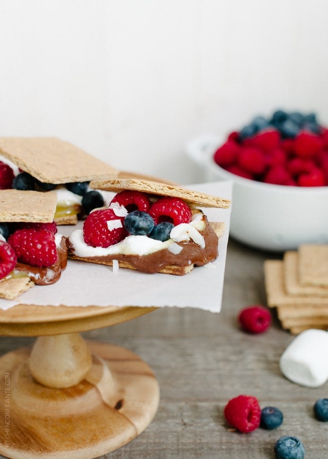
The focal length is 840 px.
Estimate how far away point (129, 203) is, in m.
0.392
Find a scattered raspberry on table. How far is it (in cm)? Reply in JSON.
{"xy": [243, 413], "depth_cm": 41.6}
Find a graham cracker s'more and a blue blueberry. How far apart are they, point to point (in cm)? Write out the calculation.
Graham cracker s'more: pixel (149, 228), depth: about 37.5 cm
Blue blueberry: pixel (139, 223), depth: about 37.1 cm
Gap in the image plane: about 0.5 cm
Depth gap = 37.5 - 37.1 = 0.4 cm
Straight-line distance = sqrt(gap in the image plane^2 + depth gap^2) = sqrt(0.5^2 + 0.4^2) = 0.6 cm
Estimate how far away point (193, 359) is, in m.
0.482
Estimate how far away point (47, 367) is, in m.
0.429
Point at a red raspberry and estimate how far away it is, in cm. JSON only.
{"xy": [34, 247], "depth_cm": 36.0}
